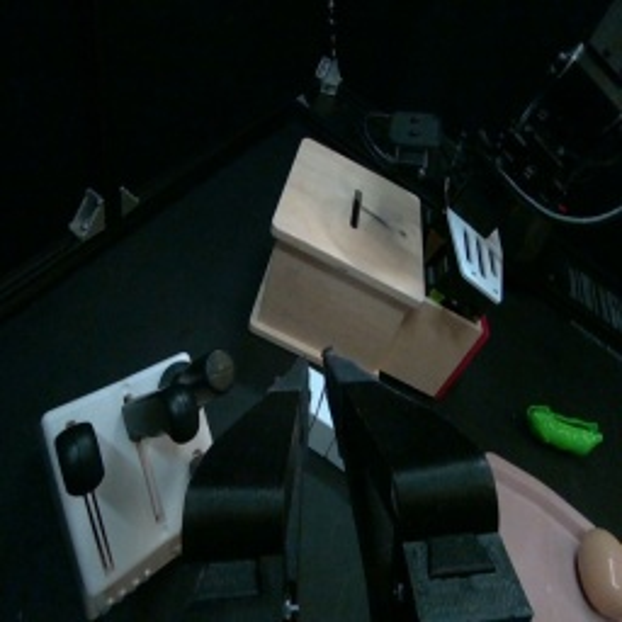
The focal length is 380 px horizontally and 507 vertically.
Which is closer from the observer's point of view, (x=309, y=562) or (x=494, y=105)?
(x=309, y=562)

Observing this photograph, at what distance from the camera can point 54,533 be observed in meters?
0.25

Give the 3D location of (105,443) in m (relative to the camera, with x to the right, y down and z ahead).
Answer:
(-0.090, 0.042, 0.165)

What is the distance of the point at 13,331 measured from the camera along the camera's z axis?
31.4 cm

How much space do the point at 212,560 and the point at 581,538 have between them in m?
0.42

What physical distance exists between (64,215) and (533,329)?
607 mm

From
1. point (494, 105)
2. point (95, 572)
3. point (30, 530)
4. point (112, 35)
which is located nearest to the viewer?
point (95, 572)

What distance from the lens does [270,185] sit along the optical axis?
1.800 ft

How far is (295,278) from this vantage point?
35.4 cm

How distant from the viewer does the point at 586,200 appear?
2.398ft

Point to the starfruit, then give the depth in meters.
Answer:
(601, 564), 0.334 meters

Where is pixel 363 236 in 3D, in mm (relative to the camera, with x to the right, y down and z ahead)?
(47, -54, 356)

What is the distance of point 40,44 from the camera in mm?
278

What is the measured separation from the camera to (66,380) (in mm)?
307

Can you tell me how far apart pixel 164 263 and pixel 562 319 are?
599 mm

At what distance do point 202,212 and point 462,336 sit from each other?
318 millimetres

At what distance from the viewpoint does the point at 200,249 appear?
17.14 inches

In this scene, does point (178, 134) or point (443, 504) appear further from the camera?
point (178, 134)
